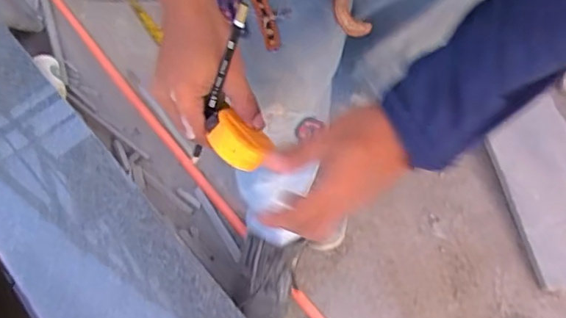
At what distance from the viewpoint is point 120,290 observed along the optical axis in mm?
818

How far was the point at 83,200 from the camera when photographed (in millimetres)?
887

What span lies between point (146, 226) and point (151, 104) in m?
0.481

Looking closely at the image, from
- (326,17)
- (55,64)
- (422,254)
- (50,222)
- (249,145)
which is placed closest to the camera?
(249,145)

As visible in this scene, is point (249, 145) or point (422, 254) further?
point (422, 254)

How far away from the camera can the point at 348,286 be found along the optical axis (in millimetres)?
1109

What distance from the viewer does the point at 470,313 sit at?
3.597 feet

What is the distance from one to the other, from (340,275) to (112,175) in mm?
484

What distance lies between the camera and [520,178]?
1191 mm

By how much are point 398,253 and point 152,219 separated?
1.731ft

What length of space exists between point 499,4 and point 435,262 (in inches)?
32.22

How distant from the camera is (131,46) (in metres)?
1.366

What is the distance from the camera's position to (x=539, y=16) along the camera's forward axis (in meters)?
0.385

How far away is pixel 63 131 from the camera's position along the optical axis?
0.966 meters

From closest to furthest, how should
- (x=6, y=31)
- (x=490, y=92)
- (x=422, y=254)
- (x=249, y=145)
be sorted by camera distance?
(x=490, y=92)
(x=249, y=145)
(x=6, y=31)
(x=422, y=254)

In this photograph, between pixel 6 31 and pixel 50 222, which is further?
pixel 6 31

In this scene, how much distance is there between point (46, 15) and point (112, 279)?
0.830 meters

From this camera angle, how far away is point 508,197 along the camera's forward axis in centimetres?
118.8

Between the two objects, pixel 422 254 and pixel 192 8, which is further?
pixel 422 254

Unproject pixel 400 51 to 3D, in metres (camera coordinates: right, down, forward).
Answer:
(0.145, -0.132, 0.696)

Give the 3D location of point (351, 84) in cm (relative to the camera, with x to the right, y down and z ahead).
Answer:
(10.0, -10.9, 82.6)

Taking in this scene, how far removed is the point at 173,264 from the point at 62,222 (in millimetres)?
188

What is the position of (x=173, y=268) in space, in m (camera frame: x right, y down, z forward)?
(-0.162, 0.161, 0.835)
